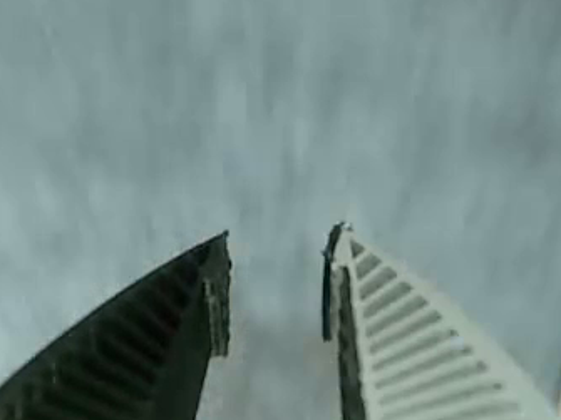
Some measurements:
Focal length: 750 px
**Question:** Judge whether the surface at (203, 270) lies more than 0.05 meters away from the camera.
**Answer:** yes

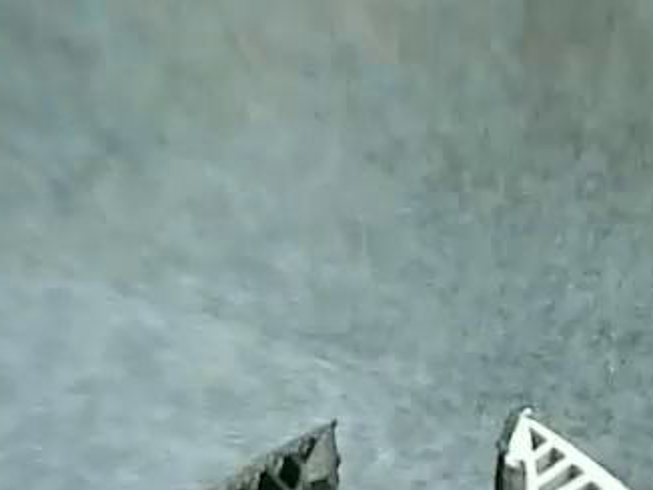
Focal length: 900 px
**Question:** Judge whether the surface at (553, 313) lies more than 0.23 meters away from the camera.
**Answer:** yes

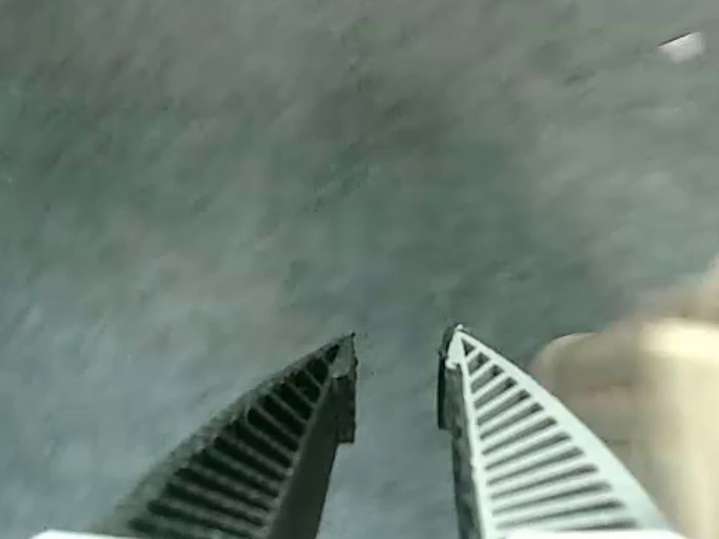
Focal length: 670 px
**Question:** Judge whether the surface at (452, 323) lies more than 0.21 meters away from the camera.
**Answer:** yes

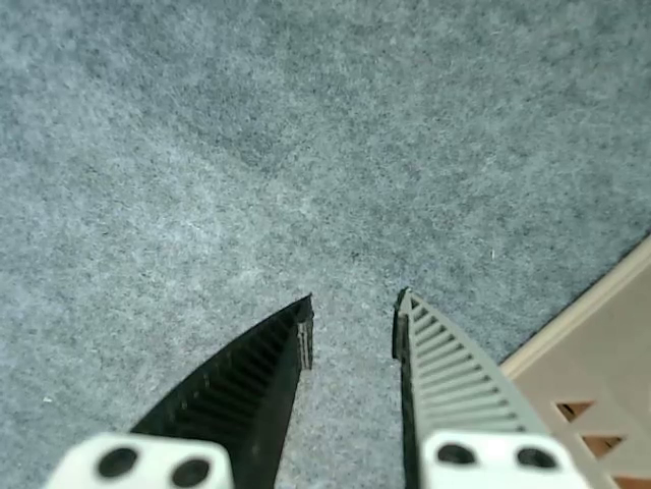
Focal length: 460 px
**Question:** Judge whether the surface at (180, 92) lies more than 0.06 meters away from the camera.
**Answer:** yes

